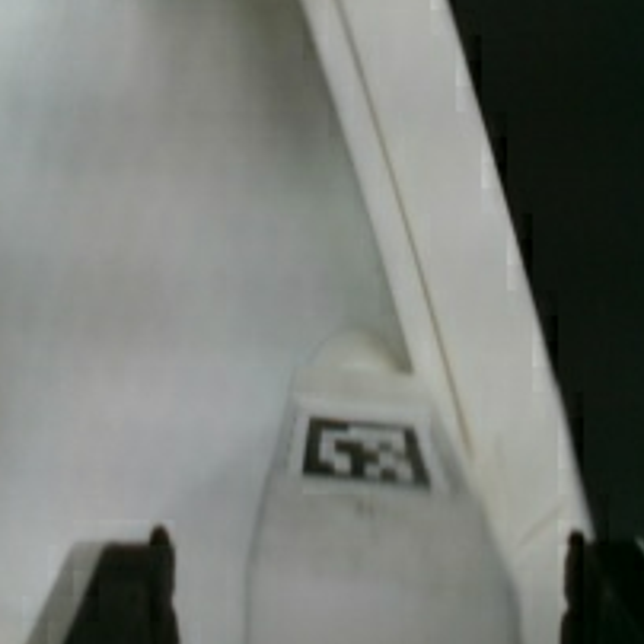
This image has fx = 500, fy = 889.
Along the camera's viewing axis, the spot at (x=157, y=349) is 145 mm out.
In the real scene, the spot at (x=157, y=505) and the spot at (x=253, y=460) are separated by 29 mm, point to point.
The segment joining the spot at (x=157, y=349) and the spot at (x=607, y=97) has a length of 131 mm.
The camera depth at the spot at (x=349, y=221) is 140 mm.
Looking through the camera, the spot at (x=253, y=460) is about 147 mm away.
